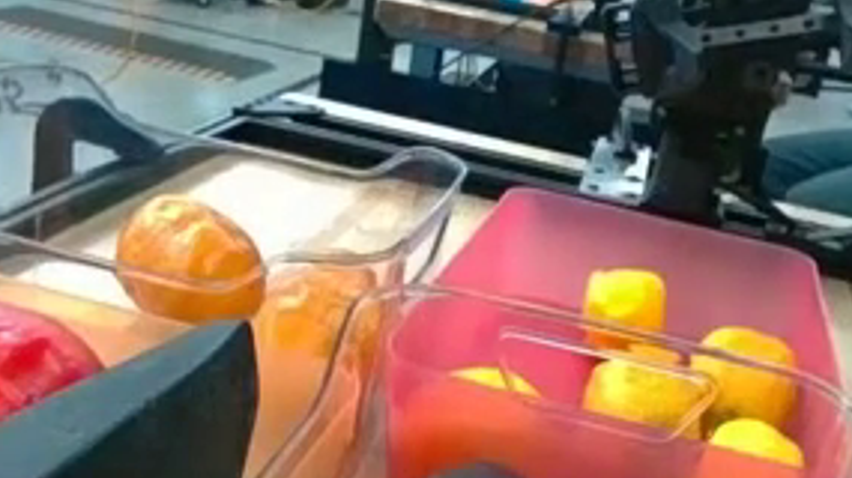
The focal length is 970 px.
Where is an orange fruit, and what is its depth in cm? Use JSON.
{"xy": [180, 240], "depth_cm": 46.1}
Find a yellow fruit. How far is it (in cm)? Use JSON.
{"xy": [751, 392], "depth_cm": 44.4}
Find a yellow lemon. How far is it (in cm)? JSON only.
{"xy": [638, 392], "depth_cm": 41.2}
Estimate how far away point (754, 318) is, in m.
0.58
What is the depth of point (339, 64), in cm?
182.9
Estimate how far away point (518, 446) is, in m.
0.37
